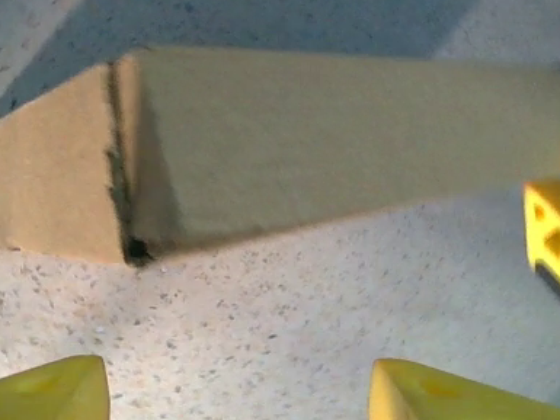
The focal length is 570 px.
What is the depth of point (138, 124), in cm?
10.6
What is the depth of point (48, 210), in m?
0.143
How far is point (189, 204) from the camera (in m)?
0.103
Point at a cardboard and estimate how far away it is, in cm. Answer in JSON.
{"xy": [166, 151], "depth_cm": 10.3}
